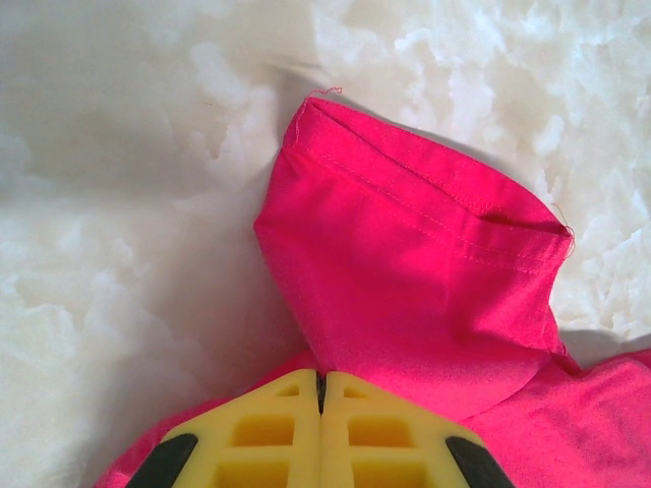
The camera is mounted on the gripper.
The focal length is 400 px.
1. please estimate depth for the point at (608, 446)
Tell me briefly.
238 millimeters.
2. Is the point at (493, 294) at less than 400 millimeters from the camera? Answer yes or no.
Yes.
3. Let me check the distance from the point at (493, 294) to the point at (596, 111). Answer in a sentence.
That's roughly 130 millimeters.
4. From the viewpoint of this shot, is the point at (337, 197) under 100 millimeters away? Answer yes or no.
No.
